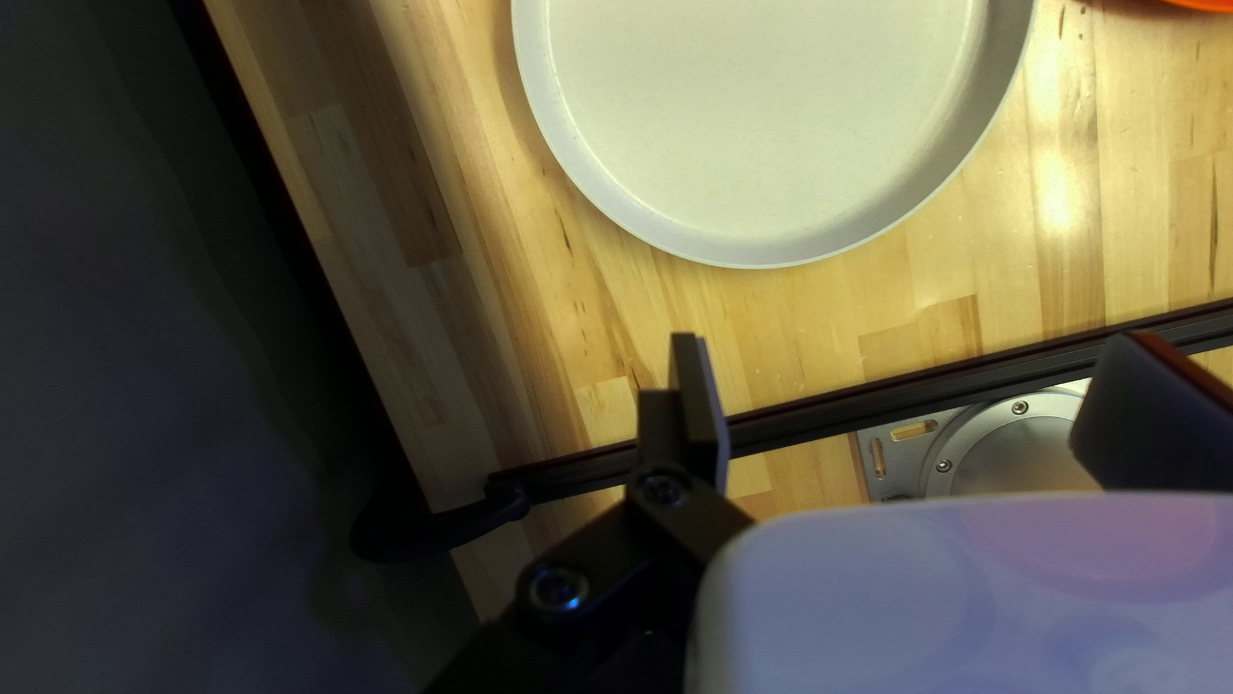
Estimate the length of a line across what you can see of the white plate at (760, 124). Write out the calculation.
Physical size ≈ 22.5 cm
Edges: (543, 133), (982, 133)
Size in the image = 982 - 543 = 439 px
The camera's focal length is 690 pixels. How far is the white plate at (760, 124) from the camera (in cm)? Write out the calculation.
Depth = focal length · physical size / size in the image = 690 · 22.5 / 439 = 35.4 cm
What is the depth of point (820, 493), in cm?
44.6
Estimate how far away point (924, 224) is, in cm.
38.1
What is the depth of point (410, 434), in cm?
43.8
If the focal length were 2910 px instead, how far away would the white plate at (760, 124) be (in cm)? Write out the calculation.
Depth = focal length · physical size / size in the image = 2910 · 22.5 / 439 = 149.1 cm
